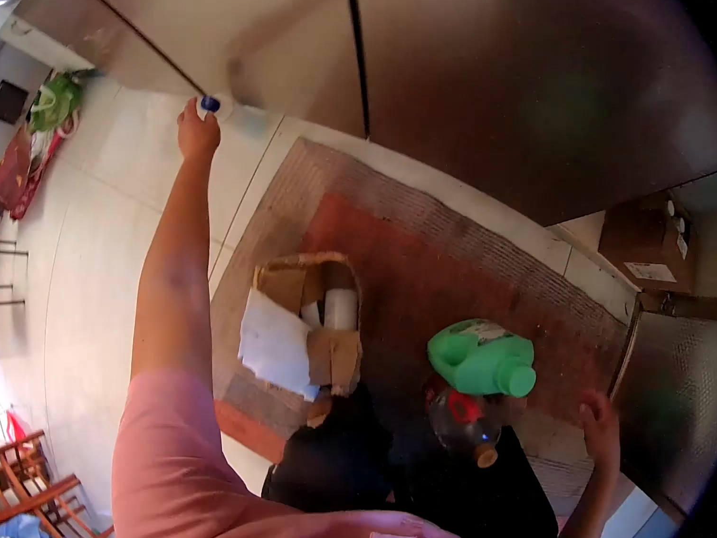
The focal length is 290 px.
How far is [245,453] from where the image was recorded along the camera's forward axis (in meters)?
0.621

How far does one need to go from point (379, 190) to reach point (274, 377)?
1.424 ft

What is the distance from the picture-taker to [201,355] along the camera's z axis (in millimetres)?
237

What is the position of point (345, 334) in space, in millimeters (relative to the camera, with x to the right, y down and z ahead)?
(-23, 117, 516)

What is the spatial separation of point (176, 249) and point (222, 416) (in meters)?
0.572

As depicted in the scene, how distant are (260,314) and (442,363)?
32.7 centimetres

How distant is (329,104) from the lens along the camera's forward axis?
2.038ft

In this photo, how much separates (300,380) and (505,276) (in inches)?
19.54

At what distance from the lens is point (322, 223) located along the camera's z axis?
0.630m

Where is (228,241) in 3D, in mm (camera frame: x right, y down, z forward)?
(-308, -65, 646)

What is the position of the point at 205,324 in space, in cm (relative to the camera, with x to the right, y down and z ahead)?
(-15.6, 5.8, 26.6)

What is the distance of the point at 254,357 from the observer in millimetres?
433

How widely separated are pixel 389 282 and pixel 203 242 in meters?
0.391

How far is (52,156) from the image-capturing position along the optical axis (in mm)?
686

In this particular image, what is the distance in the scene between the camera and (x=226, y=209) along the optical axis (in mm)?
642

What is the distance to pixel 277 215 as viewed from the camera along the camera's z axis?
2.085ft

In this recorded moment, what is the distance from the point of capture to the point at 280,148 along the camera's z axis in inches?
25.35
